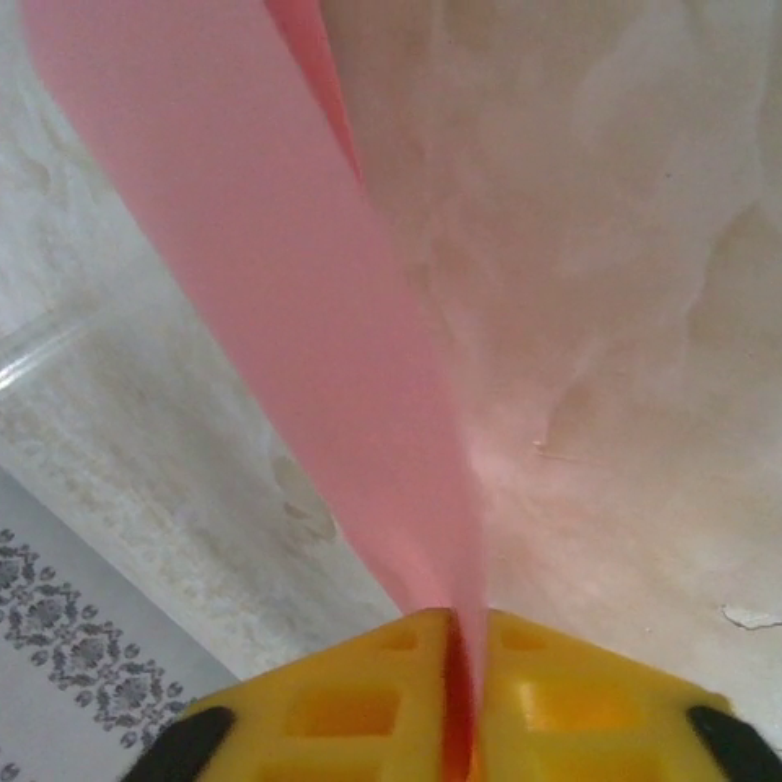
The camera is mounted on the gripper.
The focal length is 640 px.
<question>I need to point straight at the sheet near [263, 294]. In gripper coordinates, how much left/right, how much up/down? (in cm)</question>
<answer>Shift 4.0 centimetres left and 3.5 centimetres up.</answer>
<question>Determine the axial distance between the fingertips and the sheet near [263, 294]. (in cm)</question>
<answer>Still 5.6 centimetres.</answer>
